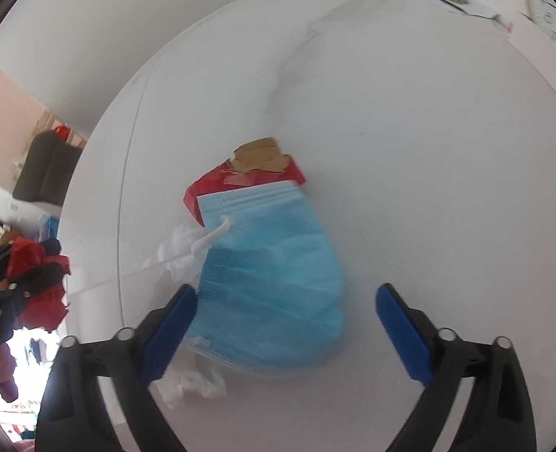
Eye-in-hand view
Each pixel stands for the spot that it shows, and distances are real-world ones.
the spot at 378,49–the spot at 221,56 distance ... 222 mm
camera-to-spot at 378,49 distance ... 195 mm
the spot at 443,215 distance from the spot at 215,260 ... 150 mm
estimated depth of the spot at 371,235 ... 145 mm
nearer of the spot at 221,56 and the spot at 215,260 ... the spot at 215,260
